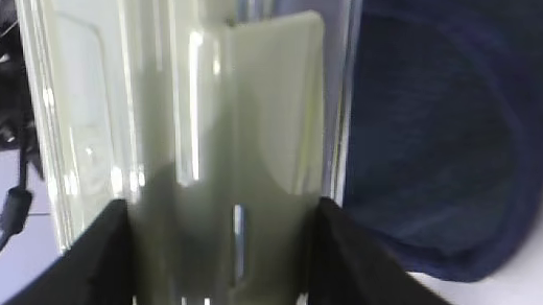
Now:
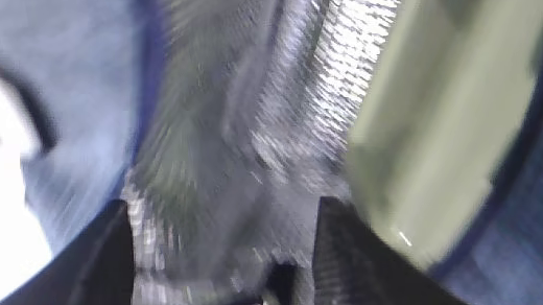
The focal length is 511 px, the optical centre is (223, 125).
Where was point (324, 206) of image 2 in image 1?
on the gripper
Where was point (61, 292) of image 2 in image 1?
on the gripper
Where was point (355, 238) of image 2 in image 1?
on the gripper
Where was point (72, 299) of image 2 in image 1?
on the gripper
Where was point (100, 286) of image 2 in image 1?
on the gripper
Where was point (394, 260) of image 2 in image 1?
on the gripper
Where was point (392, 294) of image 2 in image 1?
on the gripper
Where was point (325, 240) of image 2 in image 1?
on the gripper
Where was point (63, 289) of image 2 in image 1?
on the gripper
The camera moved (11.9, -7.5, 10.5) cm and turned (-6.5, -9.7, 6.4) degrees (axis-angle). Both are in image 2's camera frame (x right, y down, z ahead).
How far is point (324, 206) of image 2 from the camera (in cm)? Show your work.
Match in image 1: it moves with the camera, so can't triangulate
Estimated depth ≈ 11.6 cm
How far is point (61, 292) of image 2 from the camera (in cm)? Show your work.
Match in image 1: it moves with the camera, so can't triangulate
Estimated depth ≈ 7.9 cm
